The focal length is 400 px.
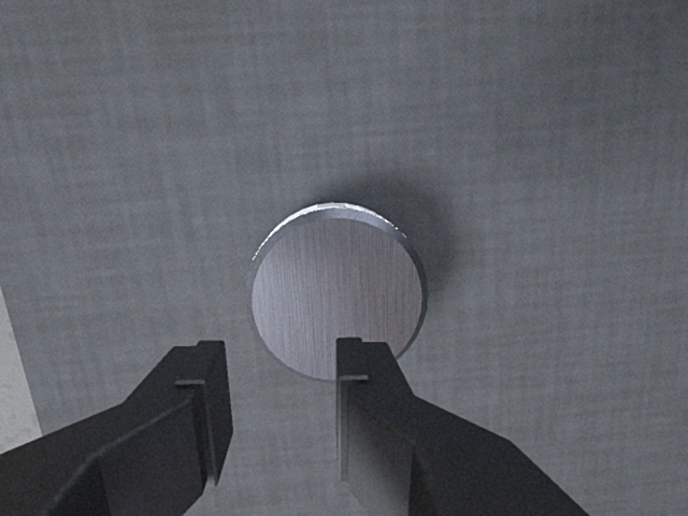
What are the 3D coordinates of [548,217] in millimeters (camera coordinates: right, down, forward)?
(110, -22, 212)

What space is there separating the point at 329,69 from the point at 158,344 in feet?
0.553

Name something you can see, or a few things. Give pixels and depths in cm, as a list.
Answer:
- can [333, 288]: 17.7 cm

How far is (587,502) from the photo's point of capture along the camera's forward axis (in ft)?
0.835

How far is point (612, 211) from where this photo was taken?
0.213 m

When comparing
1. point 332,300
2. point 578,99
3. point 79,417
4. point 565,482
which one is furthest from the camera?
point 565,482

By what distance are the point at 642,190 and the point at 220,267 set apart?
228 mm

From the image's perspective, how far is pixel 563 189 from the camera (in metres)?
0.209

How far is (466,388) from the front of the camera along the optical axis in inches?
9.12

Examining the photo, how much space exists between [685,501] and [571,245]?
198mm

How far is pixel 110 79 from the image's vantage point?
18.5cm

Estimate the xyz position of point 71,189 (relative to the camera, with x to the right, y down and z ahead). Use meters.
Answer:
(-0.135, -0.034, 0.195)

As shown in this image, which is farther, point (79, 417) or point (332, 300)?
point (79, 417)

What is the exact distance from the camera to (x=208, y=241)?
0.204m

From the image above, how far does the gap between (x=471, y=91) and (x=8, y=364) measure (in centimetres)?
28.3

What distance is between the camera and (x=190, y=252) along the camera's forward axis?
20.5 centimetres

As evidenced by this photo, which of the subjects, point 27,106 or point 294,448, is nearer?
point 27,106

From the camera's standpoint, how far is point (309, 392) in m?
0.227
